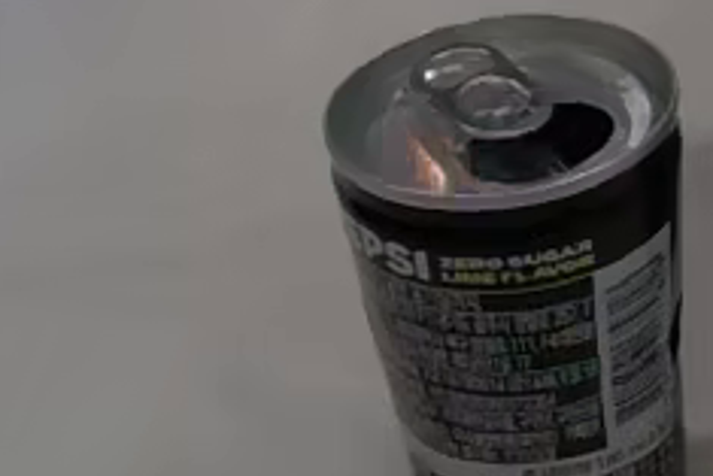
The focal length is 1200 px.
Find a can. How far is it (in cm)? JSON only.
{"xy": [514, 347], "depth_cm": 17.3}
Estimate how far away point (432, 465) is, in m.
0.20
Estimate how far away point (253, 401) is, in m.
0.29
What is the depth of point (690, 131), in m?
0.35
